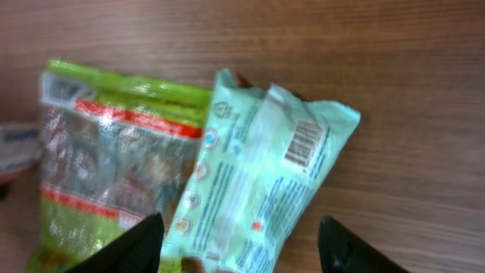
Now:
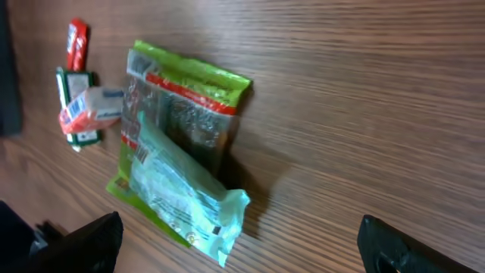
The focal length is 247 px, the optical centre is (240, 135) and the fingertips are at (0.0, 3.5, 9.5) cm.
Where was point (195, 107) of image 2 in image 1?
[154, 135]
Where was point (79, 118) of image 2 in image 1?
out of view
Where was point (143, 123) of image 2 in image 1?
[82, 167]
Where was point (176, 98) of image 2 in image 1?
[124, 128]
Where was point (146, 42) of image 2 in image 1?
[66, 61]
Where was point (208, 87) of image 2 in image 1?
[168, 108]
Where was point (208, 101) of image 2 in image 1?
[172, 126]
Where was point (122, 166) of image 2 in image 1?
[47, 232]
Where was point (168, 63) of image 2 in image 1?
[105, 84]
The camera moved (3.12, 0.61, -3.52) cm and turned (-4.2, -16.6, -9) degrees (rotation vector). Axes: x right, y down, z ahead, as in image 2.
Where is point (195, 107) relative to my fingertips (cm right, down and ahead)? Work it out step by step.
In image 1: (154, 135)
Lens distortion: small
With the camera's turn undone = (154, 135) rotated by (4.2, 16.6, 9) degrees = (231, 110)
Shift in x = 231 - 195 = 36 px
Pixels from centre = 231 - 240 = -9 px
Depth = (focal length · move right - pixels from centre · move ahead) / shift = (247 · 3.12 - (-9) · (-3.52)) / 36 = (770.64 - 31.68) / 36 = 738.96 / 36 = 20.5 cm
Right of the camera = (x - centre x) · depth / focal length = (195 - 240) · 20.5 / 247 = -3.7 cm
Down from the camera = (y - centre y) · depth / focal length = (107 - 135) · 20.5 / 247 = -2.3 cm
From the fingertips = (right, down, depth) - fingertips = (-3.7, -2.3, 20.5) - (0.0, 3.5, 9.5) = (-3.7, -5.8, 11.0) cm
Between the fingers? no
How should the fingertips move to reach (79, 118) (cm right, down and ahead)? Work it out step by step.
In image 1: out of view, so can't triangulate
Depth ≈ 25.2 cm
Right of the camera ≈ -16.6 cm
Down from the camera ≈ -1.8 cm
From the fingertips = (right, down, depth) - fingertips = (-16.6, -1.8, 25.2) - (0.0, 3.5, 9.5) = (-16.6, -5.3, 15.7) cm
Between the fingers? no
